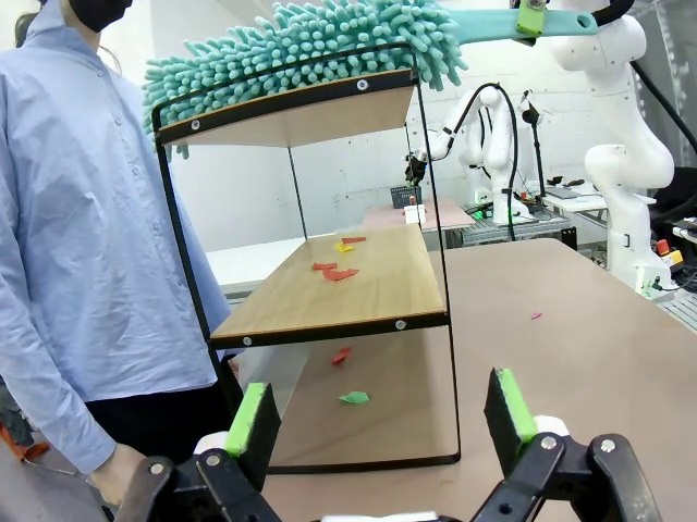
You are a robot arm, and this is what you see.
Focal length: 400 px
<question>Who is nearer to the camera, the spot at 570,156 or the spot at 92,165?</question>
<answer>spot at 92,165</answer>
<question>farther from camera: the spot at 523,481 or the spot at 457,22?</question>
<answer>spot at 457,22</answer>
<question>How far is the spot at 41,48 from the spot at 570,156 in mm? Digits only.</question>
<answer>4020</answer>
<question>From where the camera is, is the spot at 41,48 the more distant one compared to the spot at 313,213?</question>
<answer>No</answer>
